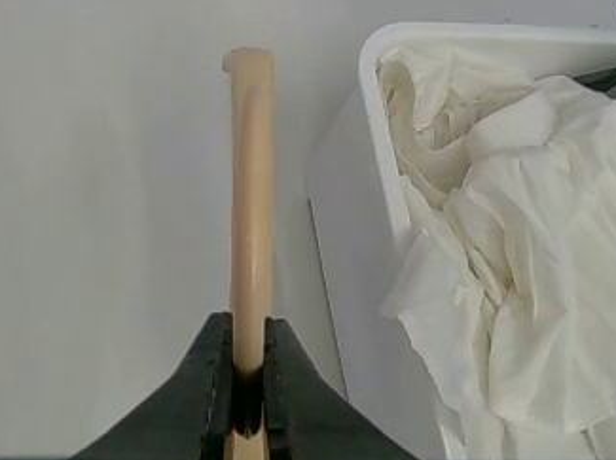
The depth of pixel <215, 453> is 86mm.
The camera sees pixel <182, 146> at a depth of 568mm.
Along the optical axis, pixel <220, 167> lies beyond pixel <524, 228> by 156mm.
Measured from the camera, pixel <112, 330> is 502mm away.
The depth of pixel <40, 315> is 487mm.
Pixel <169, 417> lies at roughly 92mm from the camera.
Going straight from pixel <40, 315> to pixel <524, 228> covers 313mm.
